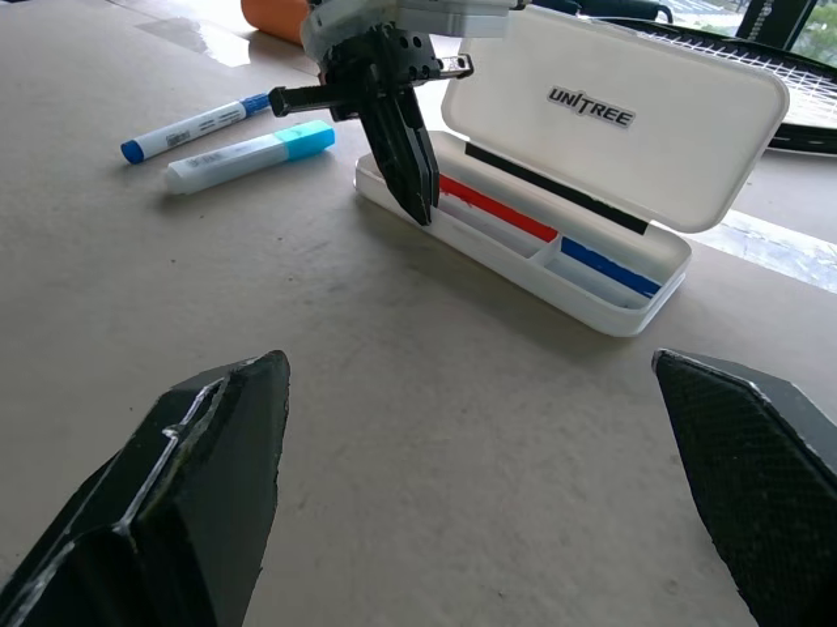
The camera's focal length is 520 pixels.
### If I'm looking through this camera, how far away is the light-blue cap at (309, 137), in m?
0.341

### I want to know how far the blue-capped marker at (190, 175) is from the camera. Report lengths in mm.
298

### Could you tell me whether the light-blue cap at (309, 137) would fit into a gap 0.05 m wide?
yes

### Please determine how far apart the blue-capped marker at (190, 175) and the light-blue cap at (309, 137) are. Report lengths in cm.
8.3

